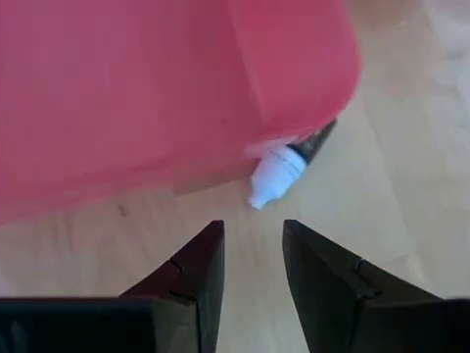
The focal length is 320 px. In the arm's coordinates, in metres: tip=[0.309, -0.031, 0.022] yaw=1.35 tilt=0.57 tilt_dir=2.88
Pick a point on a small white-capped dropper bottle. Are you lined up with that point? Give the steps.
Small white-capped dropper bottle: at (284, 169)
Going straight down, the gripper lands at: (245, 234)
Offset right in the picture ≈ 0.015 m
Offset up in the picture ≈ 0.025 m
Picture right, in the arm's axes = (cos(yaw), sin(yaw)) = (cos(1.35), sin(1.35)) = (0.219, 0.976)
Picture up, in the arm's axes = (-sin(yaw), cos(yaw)) = (-0.976, 0.219)
Move = offset right × picture right + offset up × picture up = 0.015 × (0.219, 0.976) + 0.025 × (-0.976, 0.219) = (-0.021, 0.020) m
Goal = tip + move = (0.309, -0.031) + (-0.021, 0.020) = (0.288, -0.011) m
Length of the move = √((-0.021)² + 0.020²) = 0.029 m
Lined up (within 0.02 m)? 0.029 ≥ 0.02, so no
